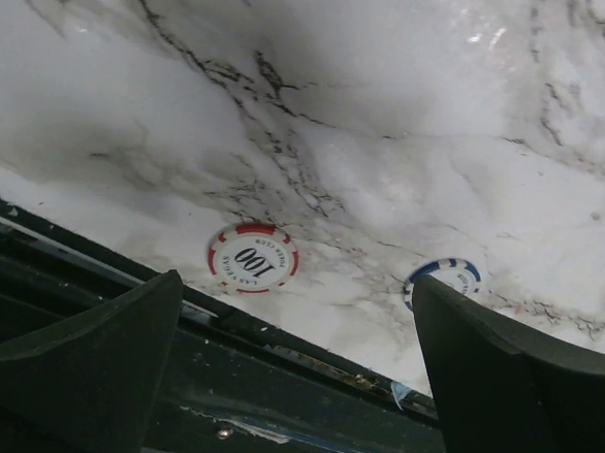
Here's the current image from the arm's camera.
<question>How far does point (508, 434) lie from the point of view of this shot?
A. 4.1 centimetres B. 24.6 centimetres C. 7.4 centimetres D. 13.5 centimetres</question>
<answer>C</answer>
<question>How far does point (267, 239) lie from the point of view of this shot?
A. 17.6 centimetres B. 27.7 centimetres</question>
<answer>A</answer>
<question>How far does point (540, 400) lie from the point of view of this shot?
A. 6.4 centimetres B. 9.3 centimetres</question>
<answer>A</answer>
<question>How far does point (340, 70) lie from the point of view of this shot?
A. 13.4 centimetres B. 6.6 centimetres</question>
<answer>A</answer>
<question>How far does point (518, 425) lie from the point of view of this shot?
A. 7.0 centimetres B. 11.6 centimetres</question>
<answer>A</answer>
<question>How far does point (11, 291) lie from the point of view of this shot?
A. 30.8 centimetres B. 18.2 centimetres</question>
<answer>B</answer>
